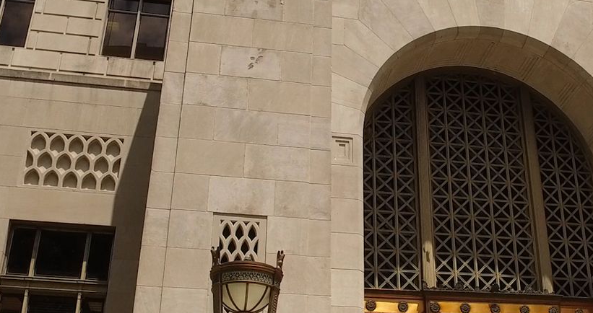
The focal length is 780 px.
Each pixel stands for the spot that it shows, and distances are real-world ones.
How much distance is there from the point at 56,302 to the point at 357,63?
22.9ft

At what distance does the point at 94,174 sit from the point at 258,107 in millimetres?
4225

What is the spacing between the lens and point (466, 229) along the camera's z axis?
15.6 metres

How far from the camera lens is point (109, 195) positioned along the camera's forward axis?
1568 centimetres

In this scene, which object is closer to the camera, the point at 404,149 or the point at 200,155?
the point at 200,155

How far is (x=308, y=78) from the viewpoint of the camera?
13746 mm

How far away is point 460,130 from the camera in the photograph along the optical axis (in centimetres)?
1649

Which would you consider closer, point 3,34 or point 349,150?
point 349,150

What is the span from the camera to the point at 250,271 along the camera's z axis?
9958 mm

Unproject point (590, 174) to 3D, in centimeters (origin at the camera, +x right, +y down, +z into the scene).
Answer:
(639, 39, 1637)

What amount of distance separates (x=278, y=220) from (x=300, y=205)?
0.41 metres

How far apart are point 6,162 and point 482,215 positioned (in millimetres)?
9218

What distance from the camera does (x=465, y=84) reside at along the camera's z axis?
17.0 meters

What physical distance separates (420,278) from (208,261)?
478 cm

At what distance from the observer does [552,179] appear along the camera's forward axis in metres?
16.3

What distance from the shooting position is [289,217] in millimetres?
12492

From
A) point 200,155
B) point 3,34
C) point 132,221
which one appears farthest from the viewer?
point 3,34

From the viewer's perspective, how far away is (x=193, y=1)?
1421 cm

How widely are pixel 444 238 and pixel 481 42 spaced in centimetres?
414

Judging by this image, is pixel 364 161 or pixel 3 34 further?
pixel 3 34

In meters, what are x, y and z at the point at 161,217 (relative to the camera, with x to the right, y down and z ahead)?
(-2.00, 0.92, 12.36)

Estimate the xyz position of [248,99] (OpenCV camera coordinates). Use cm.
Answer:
(-77, -96, 1343)

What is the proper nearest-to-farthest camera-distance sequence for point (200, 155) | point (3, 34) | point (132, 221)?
point (200, 155), point (132, 221), point (3, 34)
